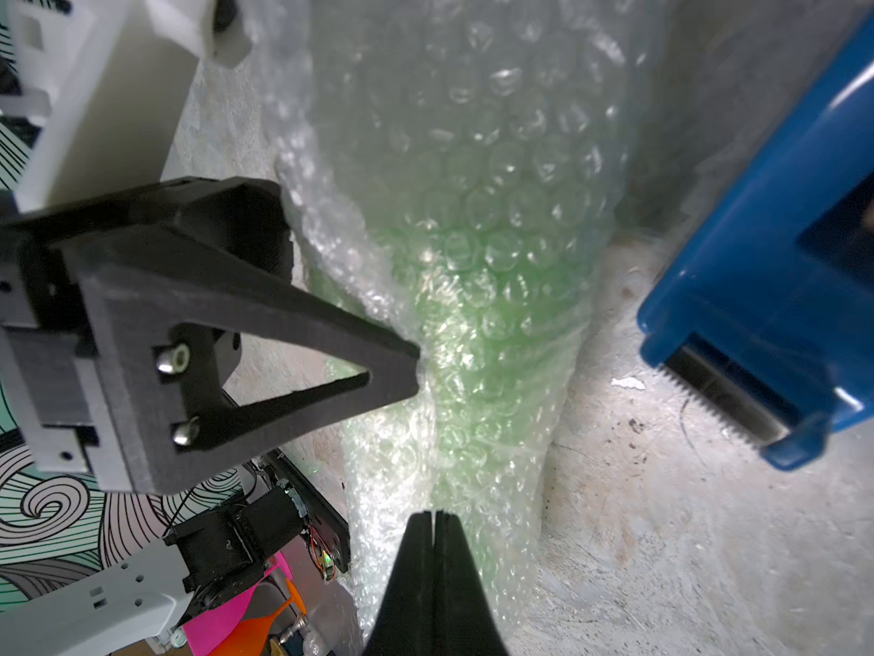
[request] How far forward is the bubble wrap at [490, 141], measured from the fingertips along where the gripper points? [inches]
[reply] 1.0in
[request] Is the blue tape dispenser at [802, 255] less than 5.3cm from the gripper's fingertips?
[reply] no
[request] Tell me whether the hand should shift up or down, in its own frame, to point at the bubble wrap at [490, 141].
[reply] up
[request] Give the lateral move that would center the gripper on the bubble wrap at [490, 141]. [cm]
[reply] right 1.3cm
